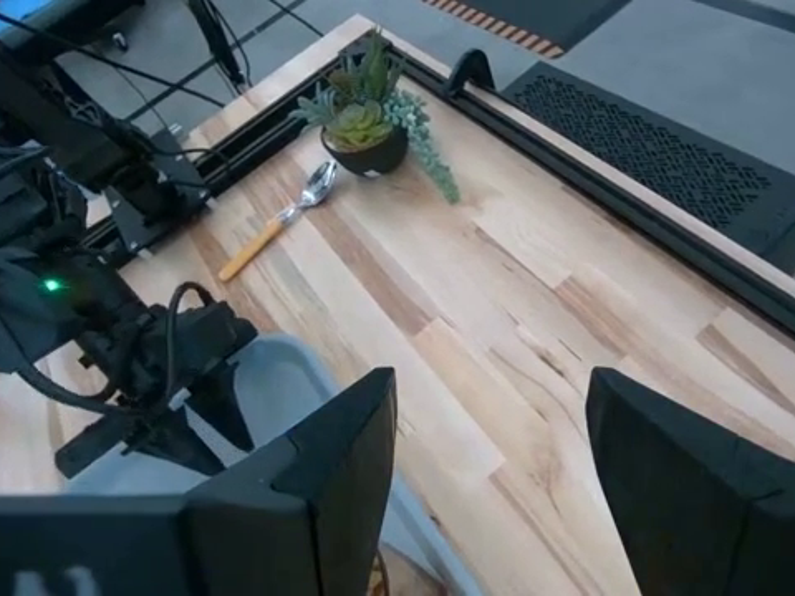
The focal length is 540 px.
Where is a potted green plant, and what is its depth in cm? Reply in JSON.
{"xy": [371, 118], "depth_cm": 59.4}
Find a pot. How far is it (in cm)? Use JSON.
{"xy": [371, 163], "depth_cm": 61.8}
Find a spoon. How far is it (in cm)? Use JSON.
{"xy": [320, 182], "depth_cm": 65.9}
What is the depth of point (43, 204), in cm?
38.1
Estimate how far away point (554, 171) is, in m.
0.567
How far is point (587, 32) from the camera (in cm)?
204.4
